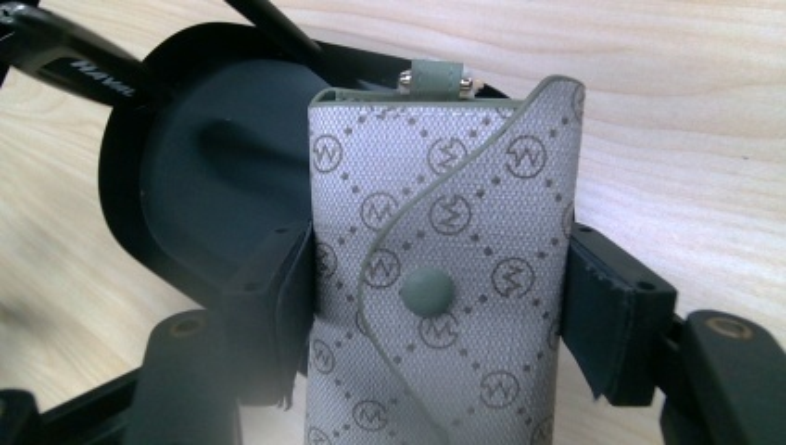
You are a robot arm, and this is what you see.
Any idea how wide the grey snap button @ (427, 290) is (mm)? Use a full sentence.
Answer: The real-world width of the grey snap button @ (427, 290) is close to 10 mm.
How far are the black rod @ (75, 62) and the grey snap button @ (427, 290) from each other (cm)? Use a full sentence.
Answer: Taking depth into account, the black rod @ (75, 62) and the grey snap button @ (427, 290) are 23.0 cm apart.
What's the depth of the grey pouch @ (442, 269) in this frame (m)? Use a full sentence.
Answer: The grey pouch @ (442, 269) sits 0.078 m from the camera.
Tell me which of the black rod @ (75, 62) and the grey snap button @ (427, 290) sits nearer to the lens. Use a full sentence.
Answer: When the black rod @ (75, 62) and the grey snap button @ (427, 290) are compared by distance to the camera, the closer is the grey snap button.
